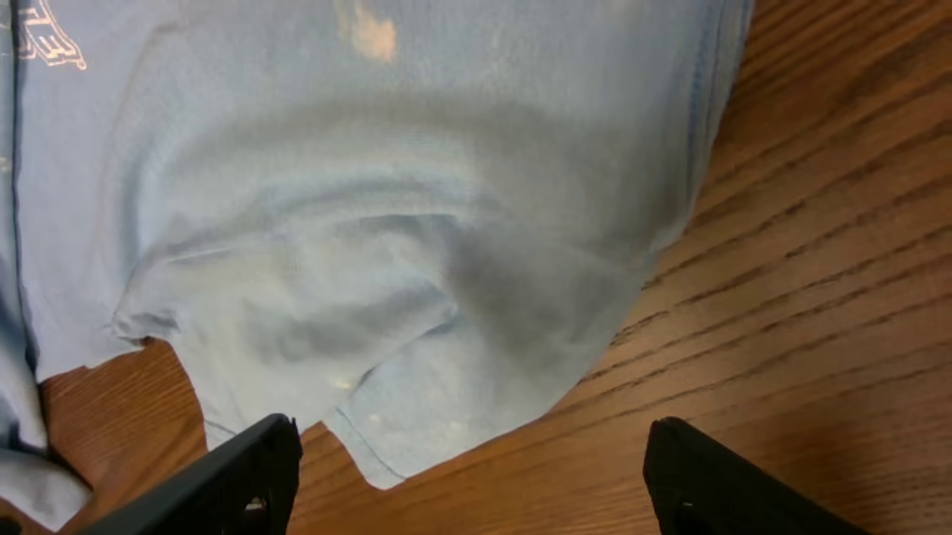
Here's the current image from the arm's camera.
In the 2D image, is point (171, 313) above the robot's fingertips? yes
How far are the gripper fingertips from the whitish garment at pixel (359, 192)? about 9.2 cm
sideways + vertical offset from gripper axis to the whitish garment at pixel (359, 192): left: 3.7 cm, up: 2.8 cm
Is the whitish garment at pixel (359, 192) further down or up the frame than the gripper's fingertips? up
